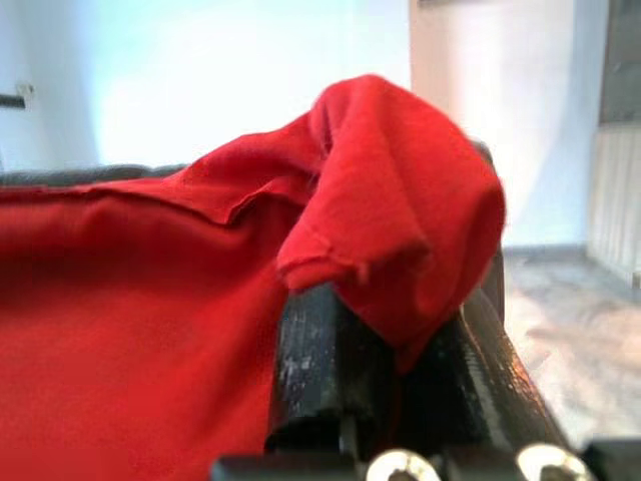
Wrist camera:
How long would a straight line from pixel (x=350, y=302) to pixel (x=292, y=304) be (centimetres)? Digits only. 1
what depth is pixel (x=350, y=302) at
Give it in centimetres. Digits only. 6
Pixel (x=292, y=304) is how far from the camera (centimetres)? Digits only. 6
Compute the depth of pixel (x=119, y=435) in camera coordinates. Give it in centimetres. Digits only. 8
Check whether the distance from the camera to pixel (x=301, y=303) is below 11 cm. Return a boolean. true
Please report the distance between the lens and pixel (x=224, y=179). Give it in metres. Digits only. 0.09
